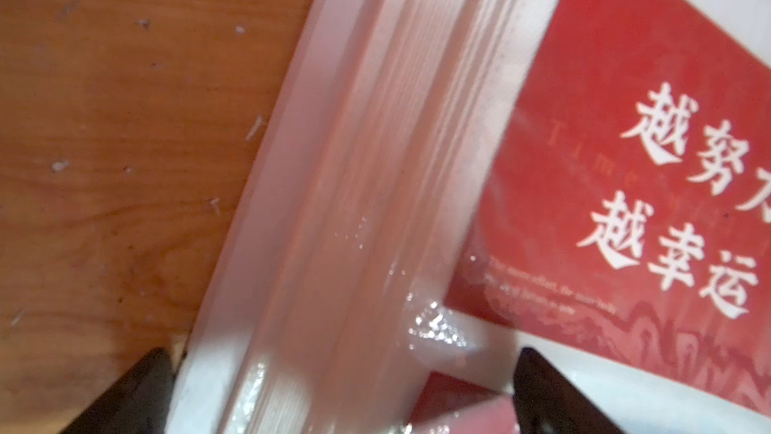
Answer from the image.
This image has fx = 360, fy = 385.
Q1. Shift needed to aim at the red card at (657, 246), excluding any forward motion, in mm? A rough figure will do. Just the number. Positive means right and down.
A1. (+92, -22)

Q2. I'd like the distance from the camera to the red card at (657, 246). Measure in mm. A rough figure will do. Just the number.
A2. 104

